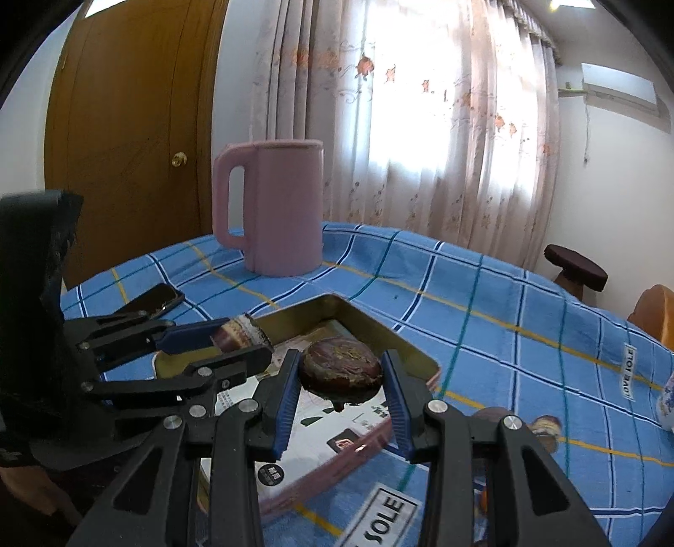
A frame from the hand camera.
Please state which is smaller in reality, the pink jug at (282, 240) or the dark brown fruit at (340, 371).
The dark brown fruit.
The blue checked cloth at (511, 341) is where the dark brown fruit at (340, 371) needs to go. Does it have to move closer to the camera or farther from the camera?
Farther.
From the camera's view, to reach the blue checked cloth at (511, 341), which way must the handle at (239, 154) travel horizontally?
Right.
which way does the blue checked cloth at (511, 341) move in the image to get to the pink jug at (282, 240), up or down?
Up.
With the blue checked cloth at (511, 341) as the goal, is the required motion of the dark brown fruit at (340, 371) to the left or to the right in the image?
Right.
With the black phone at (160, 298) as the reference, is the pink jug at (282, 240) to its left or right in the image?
Right.
